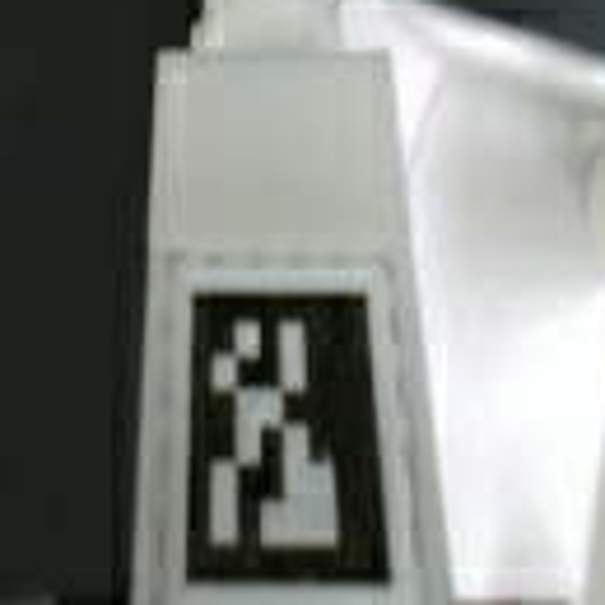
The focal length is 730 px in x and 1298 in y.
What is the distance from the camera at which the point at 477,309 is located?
305 millimetres

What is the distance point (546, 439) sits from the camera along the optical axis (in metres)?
0.310

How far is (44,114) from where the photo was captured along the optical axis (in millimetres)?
293

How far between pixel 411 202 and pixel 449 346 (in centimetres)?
3.6

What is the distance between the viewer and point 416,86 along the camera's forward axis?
0.296m

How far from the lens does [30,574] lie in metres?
0.305

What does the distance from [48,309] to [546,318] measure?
20.3cm

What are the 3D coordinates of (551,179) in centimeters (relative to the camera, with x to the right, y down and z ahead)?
(9.8, -2.8, 30.4)

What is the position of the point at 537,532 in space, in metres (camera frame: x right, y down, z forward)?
(0.095, 0.053, 0.313)

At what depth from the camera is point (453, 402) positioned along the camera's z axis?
1.008 feet

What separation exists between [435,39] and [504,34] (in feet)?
0.089

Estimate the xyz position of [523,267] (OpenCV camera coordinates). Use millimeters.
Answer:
(88, -8, 305)

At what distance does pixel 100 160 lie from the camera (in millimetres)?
296

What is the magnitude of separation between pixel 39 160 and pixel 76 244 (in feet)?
0.081

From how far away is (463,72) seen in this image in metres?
0.299

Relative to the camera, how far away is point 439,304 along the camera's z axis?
0.304 metres

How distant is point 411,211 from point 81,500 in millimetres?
153
